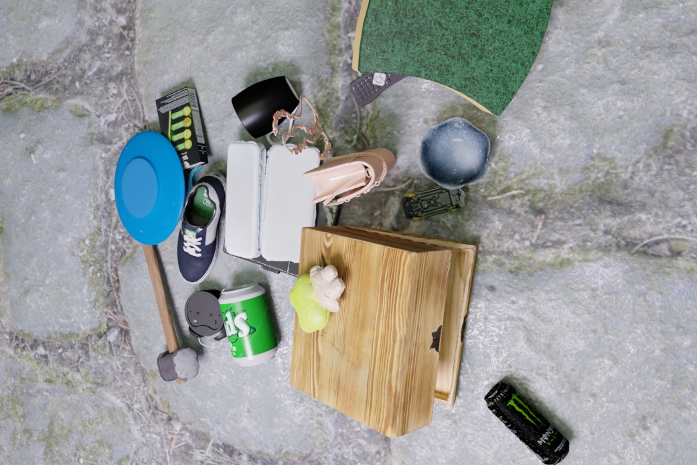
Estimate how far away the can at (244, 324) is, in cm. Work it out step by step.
Edges: (240, 286), (256, 365)
Actual size ≈ 14.9 cm
Size in pixels = √((256 - 240)² + (365 - 286)²) = 81 px
Focal length ≈ 610 px
Distance = focal length · actual size / size in pixels = 610 · 14.9 / 81 = 112.2 cm
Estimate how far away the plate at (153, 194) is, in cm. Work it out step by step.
Edges: (149, 130), (149, 245)
Actual size ≈ 22.4 cm
Size in pixels = 245 - 130 = 115 px
Distance = focal length · actual size / size in pixels = 610 · 22.4 / 115 = 118.8 cm
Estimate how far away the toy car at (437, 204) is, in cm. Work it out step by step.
Edges: (402, 210), (465, 193)
Actual size ≈ 10.7 cm
Size in pixels = √((465 - 402)² + (210 - 193)²) = 65 px
Distance = focal length · actual size / size in pixels = 610 · 10.7 / 65 = 100.4 cm
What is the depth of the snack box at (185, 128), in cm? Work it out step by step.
Edges: (174, 91), (191, 169)
Actual size ≈ 15.3 cm
Size in pixels = √((191 - 174)² + (169 - 91)²) = 80 px
Distance = focal length · actual size / size in pixels = 610 · 15.3 / 80 = 116.7 cm
